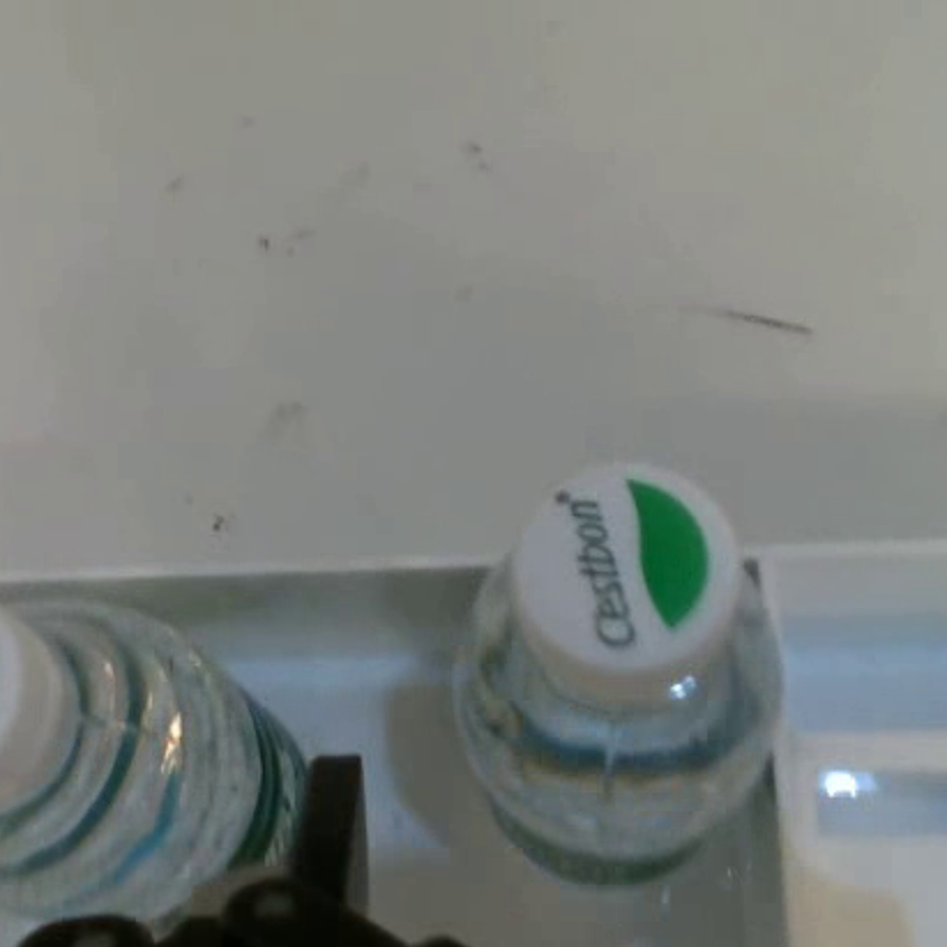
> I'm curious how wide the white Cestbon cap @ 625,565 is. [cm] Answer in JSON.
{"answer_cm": 3.3}
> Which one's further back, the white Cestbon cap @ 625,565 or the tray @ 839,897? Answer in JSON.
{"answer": "tray"}
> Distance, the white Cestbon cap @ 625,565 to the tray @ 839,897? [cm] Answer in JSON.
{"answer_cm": 13.0}
